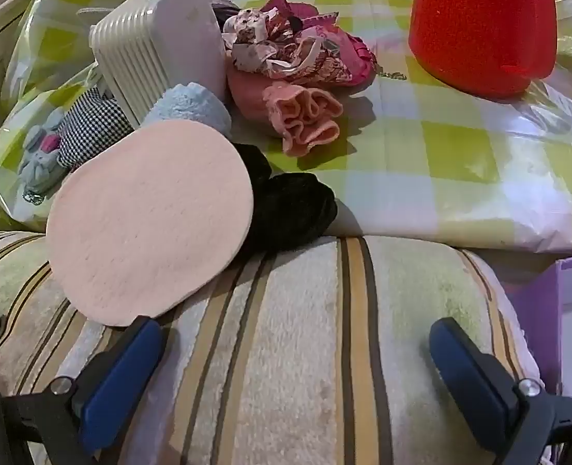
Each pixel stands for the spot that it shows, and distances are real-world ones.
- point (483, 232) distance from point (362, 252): 4 inches
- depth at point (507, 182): 7 inches
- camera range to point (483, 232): 7 inches
